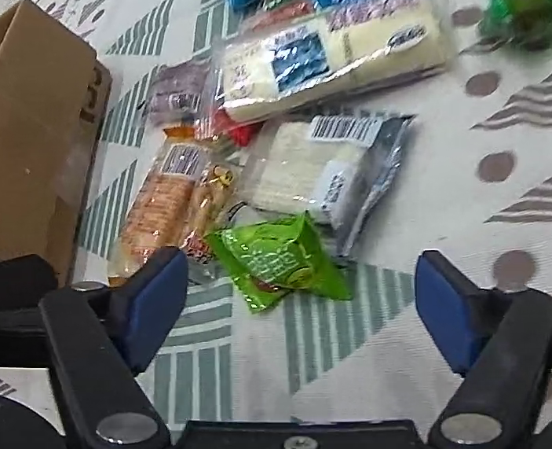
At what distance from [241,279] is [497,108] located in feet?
0.454

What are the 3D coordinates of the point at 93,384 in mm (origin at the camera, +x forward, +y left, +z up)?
(69, 23, -21)

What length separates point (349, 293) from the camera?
0.808ft

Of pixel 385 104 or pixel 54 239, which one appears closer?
pixel 385 104

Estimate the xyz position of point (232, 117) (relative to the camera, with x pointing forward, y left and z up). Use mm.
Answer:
(293, 22, 54)

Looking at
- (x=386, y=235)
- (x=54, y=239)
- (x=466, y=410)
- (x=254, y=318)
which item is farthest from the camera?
(x=54, y=239)

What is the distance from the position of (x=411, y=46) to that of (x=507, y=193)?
0.262ft

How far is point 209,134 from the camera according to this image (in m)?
0.311

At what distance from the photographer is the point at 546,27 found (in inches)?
8.63

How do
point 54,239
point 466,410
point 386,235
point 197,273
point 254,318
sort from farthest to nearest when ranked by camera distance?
point 54,239 → point 197,273 → point 254,318 → point 386,235 → point 466,410

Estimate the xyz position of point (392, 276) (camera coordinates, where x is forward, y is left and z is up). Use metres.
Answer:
(0.238, -0.048, -0.022)

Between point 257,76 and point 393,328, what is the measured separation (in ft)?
0.453

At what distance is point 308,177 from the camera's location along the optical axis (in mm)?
253

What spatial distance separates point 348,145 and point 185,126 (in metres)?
0.118

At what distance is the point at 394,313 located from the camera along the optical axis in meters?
0.232

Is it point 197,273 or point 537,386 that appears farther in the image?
point 197,273

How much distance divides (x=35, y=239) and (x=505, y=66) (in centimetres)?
27.2

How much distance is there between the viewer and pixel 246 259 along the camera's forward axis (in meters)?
0.250

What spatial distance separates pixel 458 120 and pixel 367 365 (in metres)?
0.113

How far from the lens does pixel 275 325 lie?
263mm

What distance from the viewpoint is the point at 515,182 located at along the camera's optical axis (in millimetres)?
221

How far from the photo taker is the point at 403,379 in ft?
0.722

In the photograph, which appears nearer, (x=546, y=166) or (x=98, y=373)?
(x=98, y=373)
